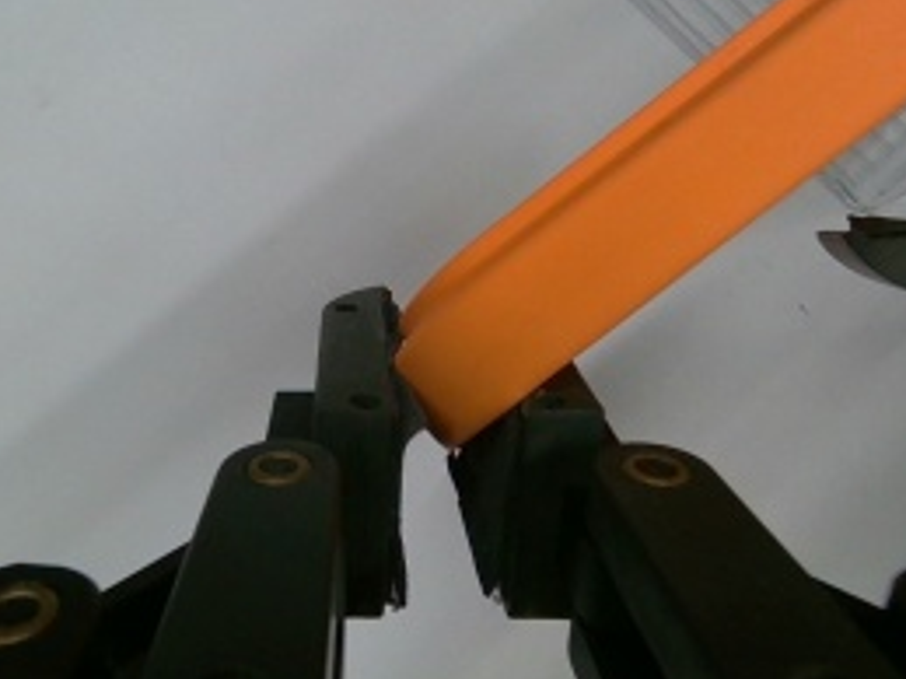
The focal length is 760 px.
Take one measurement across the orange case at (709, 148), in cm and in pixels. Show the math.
True span ~ 1.7 cm
Edges: (666, 92), (758, 211)
Span in the image = sqrt((758 - 666)**2 + (211 - 92)**2) = 150 px
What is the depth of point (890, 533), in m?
0.252
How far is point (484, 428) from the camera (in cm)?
9.5
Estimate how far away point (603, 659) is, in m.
0.076
